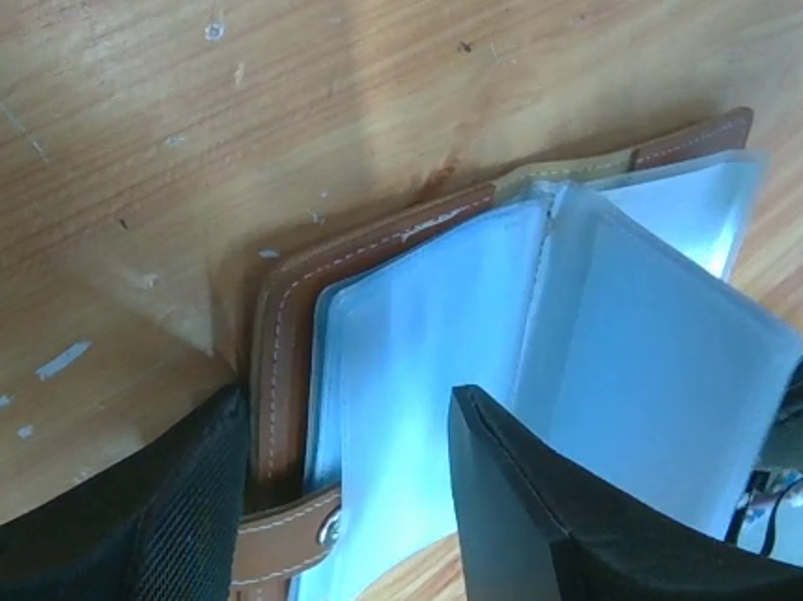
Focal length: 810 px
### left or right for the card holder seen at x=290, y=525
I'd say left.

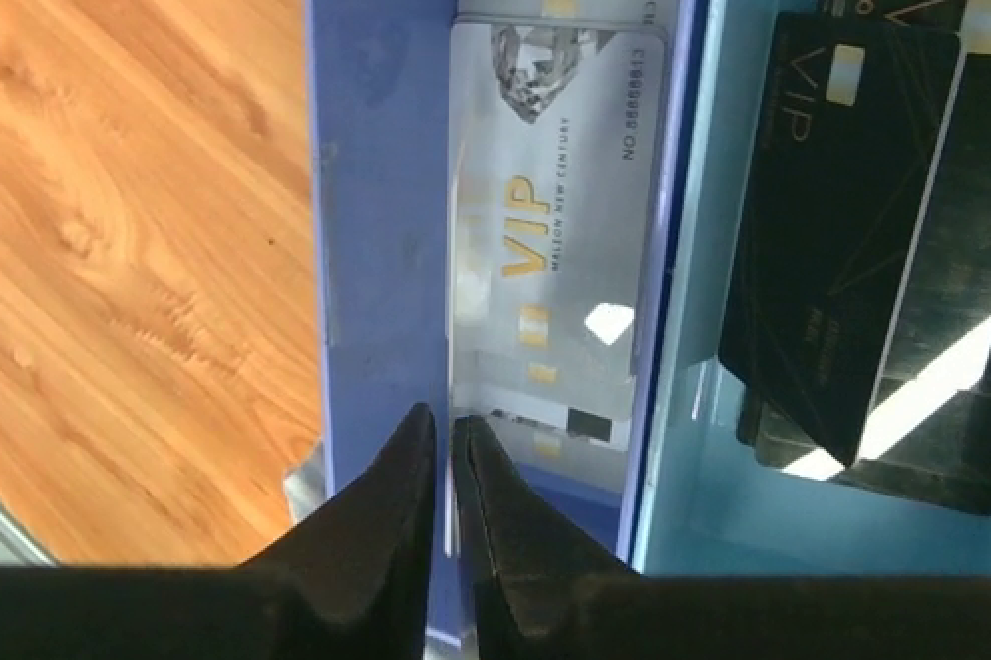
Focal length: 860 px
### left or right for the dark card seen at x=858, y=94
I'd say right.

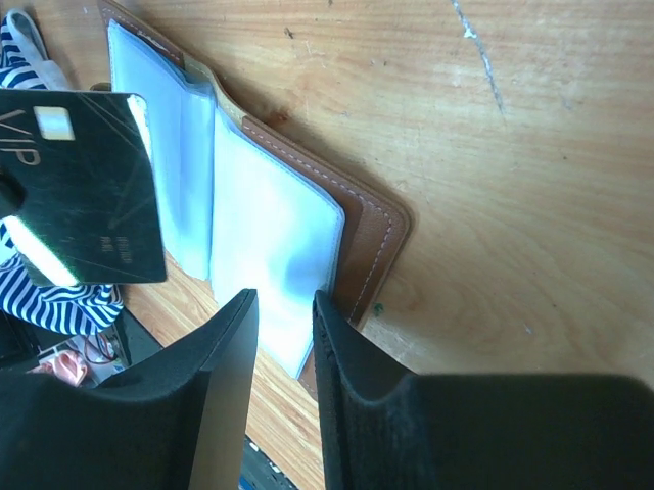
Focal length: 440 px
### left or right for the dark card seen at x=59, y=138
I'd say left.

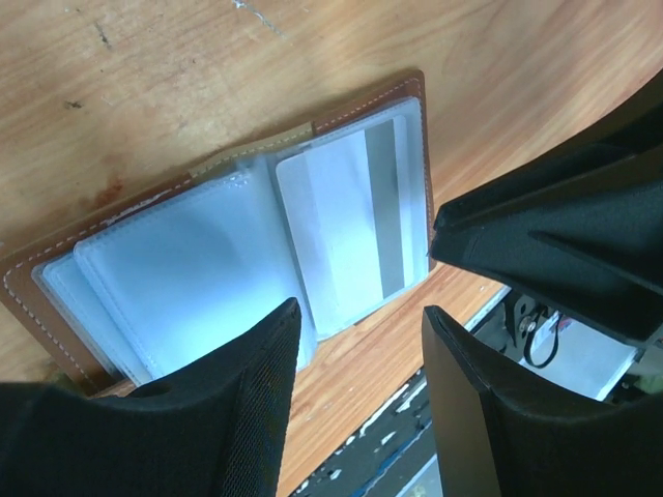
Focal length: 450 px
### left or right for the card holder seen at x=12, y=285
I'd say left.

